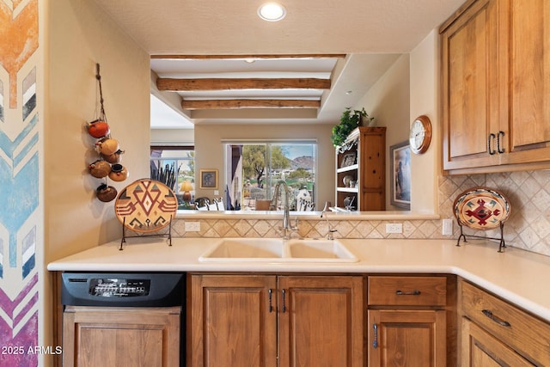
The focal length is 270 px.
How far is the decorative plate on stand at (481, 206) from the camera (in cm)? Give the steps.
Edge pixels: (452, 209), (510, 209)
Real span ≈ 33.0 cm
Span in pixels = 510 - 452 = 58 px
Distance from the camera = focal length × real span / span in pixels = 270 × 33.0 / 58 = 153.6 cm
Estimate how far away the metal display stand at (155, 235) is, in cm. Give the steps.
Edge pixels: (121, 233), (171, 233)
Real span ≈ 32.8 cm
Span in pixels = 171 - 121 = 50 px
Distance from the camera = focal length × real span / span in pixels = 270 × 32.8 / 50 = 177.1 cm
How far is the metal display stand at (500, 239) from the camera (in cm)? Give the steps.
Edge pixels: (456, 244), (506, 244)
Real span ≈ 29.3 cm
Span in pixels = 506 - 456 = 50 px
Distance from the camera = focal length × real span / span in pixels = 270 × 29.3 / 50 = 158.2 cm
